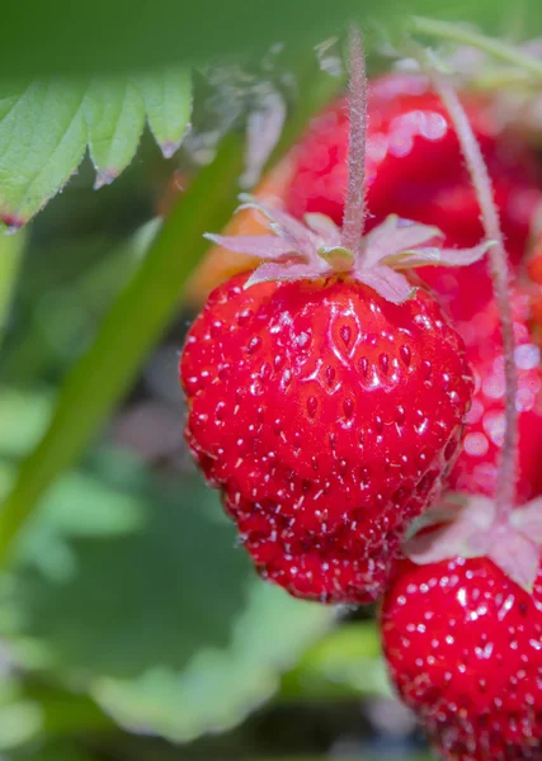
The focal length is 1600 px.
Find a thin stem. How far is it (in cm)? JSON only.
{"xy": [496, 283], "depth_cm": 13.2}
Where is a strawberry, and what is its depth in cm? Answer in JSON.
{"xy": [325, 402], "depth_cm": 12.5}
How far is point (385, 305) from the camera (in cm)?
12.8
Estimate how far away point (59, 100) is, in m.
0.129
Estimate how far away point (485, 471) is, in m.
0.148
